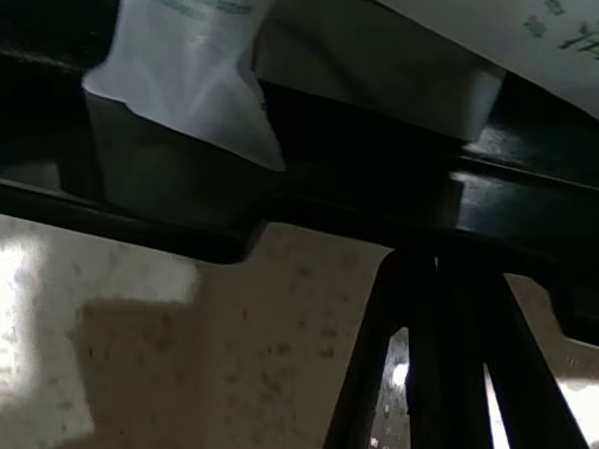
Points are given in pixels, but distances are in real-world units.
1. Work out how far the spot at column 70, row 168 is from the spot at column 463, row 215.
approximately 2.2 inches
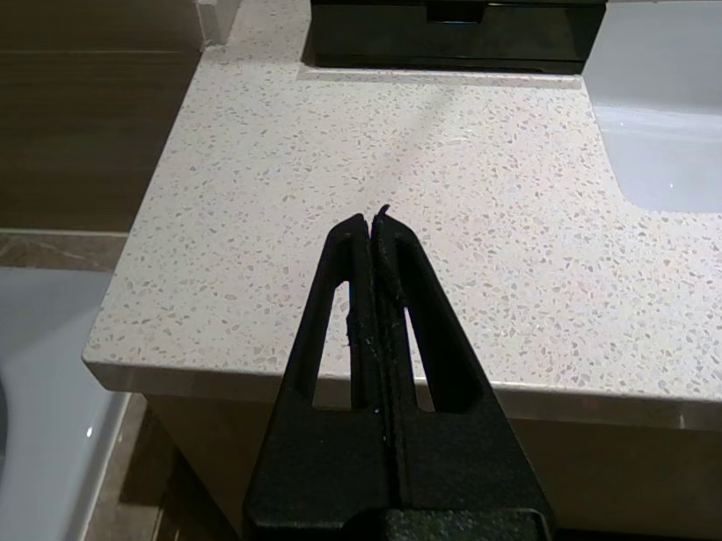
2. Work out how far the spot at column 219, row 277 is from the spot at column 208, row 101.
approximately 7.0 inches
